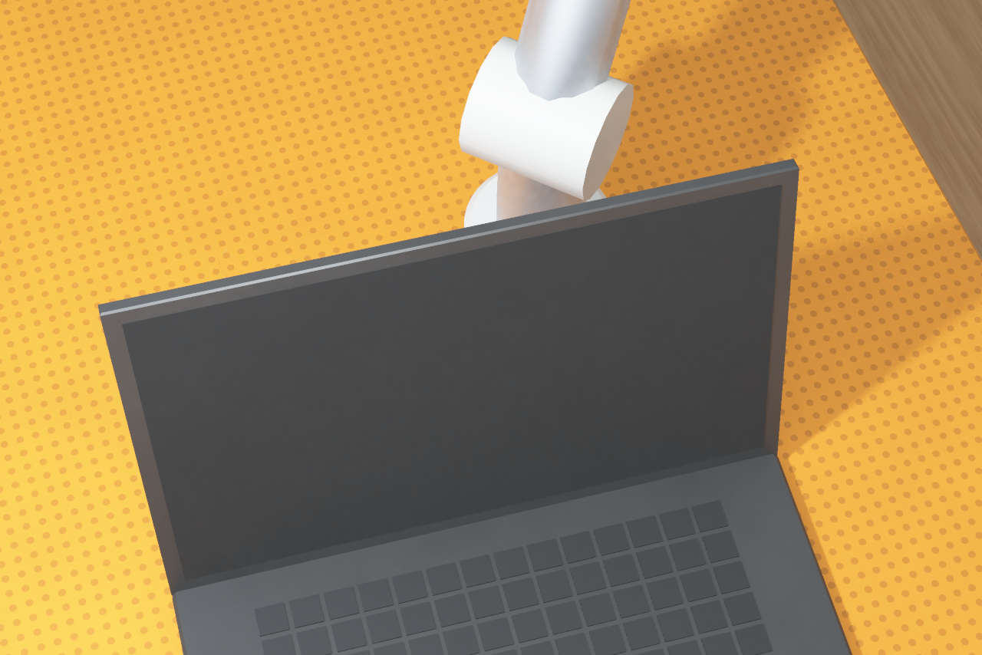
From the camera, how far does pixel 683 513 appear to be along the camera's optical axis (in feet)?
3.726

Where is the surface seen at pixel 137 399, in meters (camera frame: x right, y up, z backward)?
(-0.173, -0.035, -1.002)

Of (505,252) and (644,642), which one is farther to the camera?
(644,642)

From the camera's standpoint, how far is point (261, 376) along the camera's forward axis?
3.320 ft

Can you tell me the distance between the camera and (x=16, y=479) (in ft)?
3.786

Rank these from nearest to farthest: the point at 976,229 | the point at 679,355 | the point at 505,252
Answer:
the point at 505,252
the point at 679,355
the point at 976,229

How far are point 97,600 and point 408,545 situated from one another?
0.172 m

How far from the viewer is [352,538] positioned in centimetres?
111.4

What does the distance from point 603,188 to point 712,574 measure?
269mm

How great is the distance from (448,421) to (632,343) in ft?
0.342

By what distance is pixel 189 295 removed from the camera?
0.965m

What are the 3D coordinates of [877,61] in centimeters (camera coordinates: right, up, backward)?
(42.9, 29.5, -227.8)

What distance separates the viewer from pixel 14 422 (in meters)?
1.173

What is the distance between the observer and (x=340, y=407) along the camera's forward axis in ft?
3.416

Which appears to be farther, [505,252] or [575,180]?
[575,180]

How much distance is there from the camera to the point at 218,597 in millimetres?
1107

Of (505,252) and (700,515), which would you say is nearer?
(505,252)

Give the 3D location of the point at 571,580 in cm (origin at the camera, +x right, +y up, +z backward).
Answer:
(4.4, -13.8, -111.5)

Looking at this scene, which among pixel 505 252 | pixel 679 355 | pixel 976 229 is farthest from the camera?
pixel 976 229

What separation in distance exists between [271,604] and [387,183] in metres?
0.291

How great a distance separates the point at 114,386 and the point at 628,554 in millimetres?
313

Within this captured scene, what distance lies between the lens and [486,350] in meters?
1.040

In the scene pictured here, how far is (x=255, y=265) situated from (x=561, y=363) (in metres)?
0.252
